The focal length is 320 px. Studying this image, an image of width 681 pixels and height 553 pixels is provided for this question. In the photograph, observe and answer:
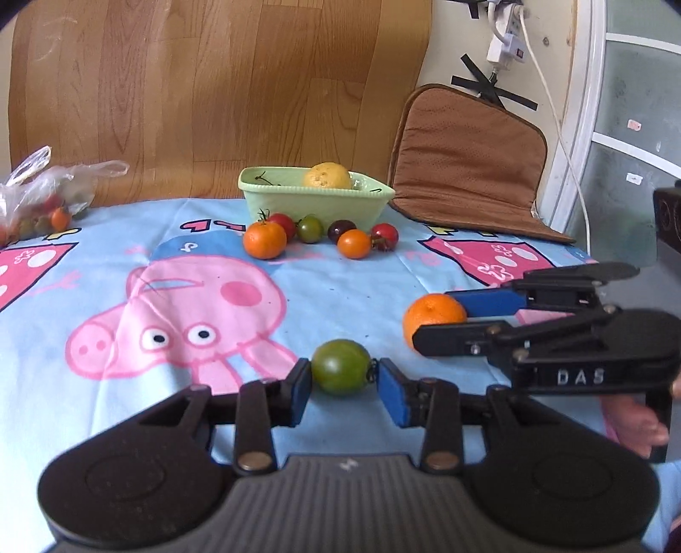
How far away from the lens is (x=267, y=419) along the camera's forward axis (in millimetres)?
76

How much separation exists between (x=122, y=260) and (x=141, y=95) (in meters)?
0.312

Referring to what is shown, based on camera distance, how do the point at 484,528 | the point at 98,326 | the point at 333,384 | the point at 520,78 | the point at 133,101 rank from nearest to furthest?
the point at 484,528 < the point at 333,384 < the point at 98,326 < the point at 133,101 < the point at 520,78

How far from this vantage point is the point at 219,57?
0.340 m

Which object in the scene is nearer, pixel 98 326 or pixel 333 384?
pixel 333 384

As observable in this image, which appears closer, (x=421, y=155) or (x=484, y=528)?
(x=484, y=528)

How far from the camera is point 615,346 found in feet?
0.284

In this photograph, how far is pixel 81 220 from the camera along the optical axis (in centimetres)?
31.0

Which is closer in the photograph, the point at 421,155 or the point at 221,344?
the point at 221,344

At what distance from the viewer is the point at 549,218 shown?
642mm

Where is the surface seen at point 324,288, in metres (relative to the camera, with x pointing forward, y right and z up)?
(0.245, -0.018, 0.004)

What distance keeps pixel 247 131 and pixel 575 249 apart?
0.606 meters

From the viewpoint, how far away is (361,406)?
6.10 inches

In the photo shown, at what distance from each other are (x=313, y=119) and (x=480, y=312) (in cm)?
40.7

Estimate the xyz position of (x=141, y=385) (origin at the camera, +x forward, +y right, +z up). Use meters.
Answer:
(0.135, -0.108, -0.048)

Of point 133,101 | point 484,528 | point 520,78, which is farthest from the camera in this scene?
point 520,78

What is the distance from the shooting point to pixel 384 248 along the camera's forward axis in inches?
12.34

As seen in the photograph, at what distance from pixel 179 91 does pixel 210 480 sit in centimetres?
51.0

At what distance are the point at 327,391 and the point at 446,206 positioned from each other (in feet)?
1.501

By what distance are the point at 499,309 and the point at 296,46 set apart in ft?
1.455

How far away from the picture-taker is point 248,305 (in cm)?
21.2

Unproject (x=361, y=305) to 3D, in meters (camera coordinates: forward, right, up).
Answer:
(0.233, 0.010, -0.009)

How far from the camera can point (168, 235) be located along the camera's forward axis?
293mm
